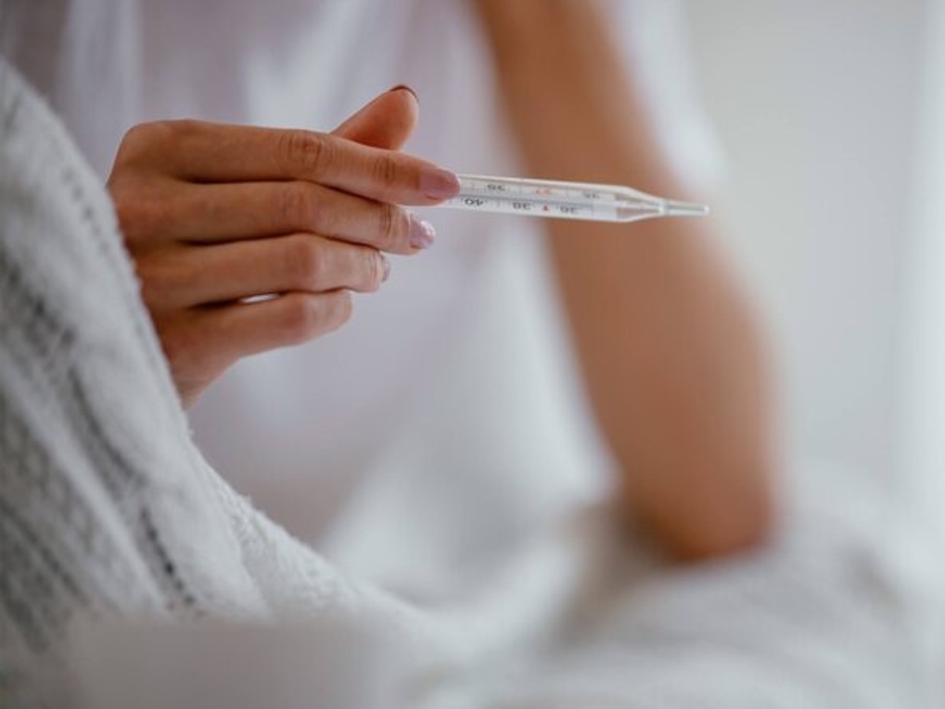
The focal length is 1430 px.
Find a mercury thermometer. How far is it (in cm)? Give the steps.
Location: (564, 200)
Edges: (442, 203), (707, 209)
Apparent size = √((707 - 442)² + (209 - 203)²) = 265 px
Real size ≈ 7.0 cm
Distance from the camera = focal length × real size / apparent size = 1430 × 7.0 / 265 = 37.8 cm
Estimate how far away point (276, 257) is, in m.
0.332
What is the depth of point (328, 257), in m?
0.334
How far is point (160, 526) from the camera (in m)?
0.325
